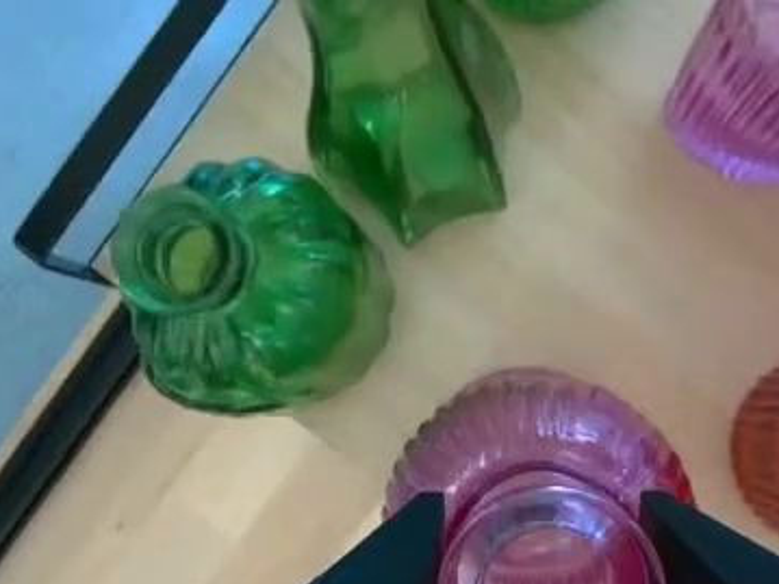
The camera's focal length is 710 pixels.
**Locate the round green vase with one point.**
(241, 283)

